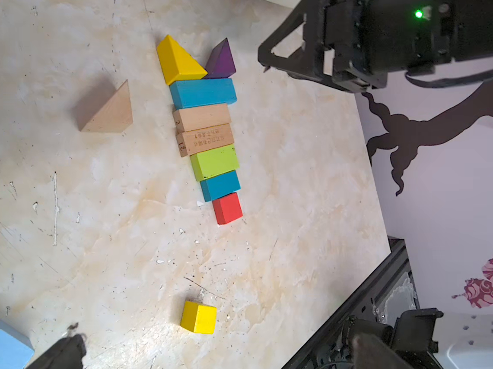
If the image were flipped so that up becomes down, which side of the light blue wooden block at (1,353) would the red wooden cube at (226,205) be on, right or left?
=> Right
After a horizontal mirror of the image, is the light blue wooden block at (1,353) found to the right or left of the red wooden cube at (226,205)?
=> Right
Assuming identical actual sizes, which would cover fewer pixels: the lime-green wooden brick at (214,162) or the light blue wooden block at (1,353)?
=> The lime-green wooden brick
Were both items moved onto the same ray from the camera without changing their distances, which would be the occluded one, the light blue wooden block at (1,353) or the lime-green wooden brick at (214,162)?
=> The lime-green wooden brick
